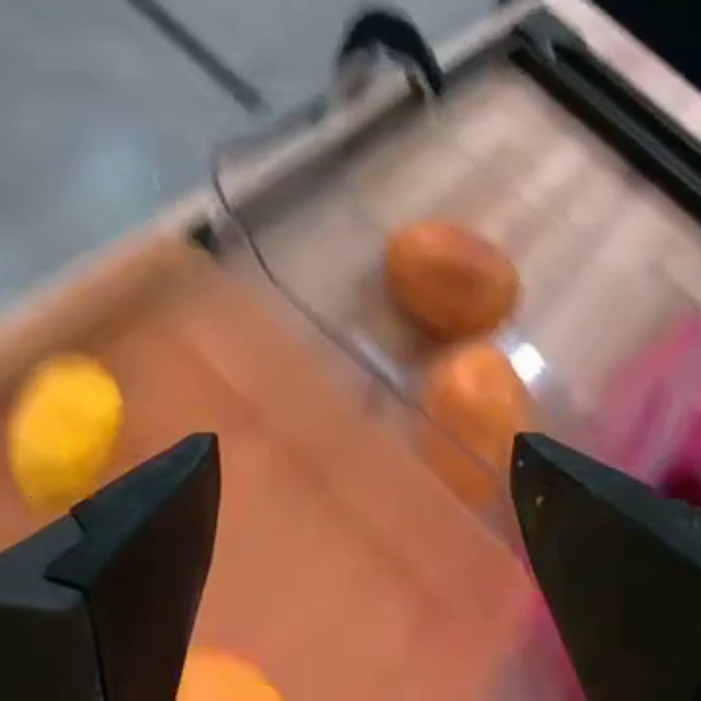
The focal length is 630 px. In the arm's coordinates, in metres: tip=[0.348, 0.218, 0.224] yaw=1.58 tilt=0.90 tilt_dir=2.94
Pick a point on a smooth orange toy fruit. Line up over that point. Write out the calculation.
Smooth orange toy fruit: pixel (452, 275)
Spot straight below the gripper: (215, 626)
Gap right in the picture ≈ 0.118 m
Gap up in the picture ≈ 0.190 m
Picture right, in the arm's axes = (cos(yaw), sin(yaw)) = (cos(1.58), sin(1.58)) = (-0.009, 1.000)
Picture up, in the arm's axes = (-sin(yaw), cos(yaw)) = (-1.000, -0.009)
Move = gap right × picture right + gap up × picture up = 0.118 × (-0.009, 1.000) + 0.190 × (-1.000, -0.009) = (-0.191, 0.116) m
Goal = tip + move = (0.348, 0.218) + (-0.191, 0.116) = (0.157, 0.334) m
Distance to move = √((-0.191)² + 0.116²) = 0.223 m
Lined up to begin with (within 0.02 m)? 0.223 ≥ 0.02, so no
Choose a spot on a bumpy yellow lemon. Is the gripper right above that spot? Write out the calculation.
Bumpy yellow lemon: pixel (67, 411)
Spot straight below the gripper: (215, 626)
Gap right in the picture ≈ -0.079 m
Gap up in the picture ≈ 0.082 m
Picture right, in the arm's axes = (cos(yaw), sin(yaw)) = (cos(1.58), sin(1.58)) = (-0.009, 1.000)
Picture up, in the arm's axes = (-sin(yaw), cos(yaw)) = (-1.000, -0.009)
Move = gap right × picture right + gap up × picture up = -0.079 × (-0.009, 1.000) + 0.082 × (-1.000, -0.009) = (-0.081, -0.080) m
Goal = tip + move = (0.348, 0.218) + (-0.081, -0.080) = (0.267, 0.138) m
Distance to move = √((-0.081)² + (-0.080)²) = 0.114 m
Lined up (within 0.02 m)? 0.114 ≥ 0.02, so no
